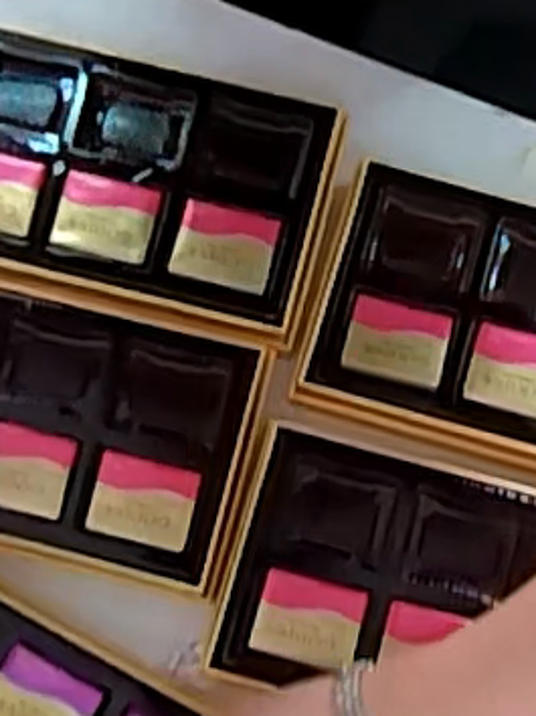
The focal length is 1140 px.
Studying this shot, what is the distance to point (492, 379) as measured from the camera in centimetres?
45.2

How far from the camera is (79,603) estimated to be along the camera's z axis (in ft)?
1.428

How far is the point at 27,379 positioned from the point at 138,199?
0.281 feet

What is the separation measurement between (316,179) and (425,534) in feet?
0.497

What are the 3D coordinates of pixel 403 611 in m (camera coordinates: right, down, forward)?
(0.052, 0.098, 0.432)

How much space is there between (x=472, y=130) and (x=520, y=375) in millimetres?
123

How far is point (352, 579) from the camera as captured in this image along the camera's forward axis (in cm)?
43.4

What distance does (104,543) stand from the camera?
1.423ft

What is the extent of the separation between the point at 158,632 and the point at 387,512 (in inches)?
3.99

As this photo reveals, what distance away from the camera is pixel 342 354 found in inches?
17.83

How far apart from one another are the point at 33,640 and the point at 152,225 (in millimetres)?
171

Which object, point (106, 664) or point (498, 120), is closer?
point (106, 664)

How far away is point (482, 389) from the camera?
1.478 feet

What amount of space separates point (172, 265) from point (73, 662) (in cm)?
16.1

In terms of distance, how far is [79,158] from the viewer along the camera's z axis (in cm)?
47.5

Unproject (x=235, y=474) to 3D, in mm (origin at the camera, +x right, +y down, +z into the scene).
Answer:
(-13, 46, 447)

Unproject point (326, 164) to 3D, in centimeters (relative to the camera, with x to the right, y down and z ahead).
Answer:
(2.4, -7.8, 47.9)

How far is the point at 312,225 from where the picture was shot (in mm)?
479

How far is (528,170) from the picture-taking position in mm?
507
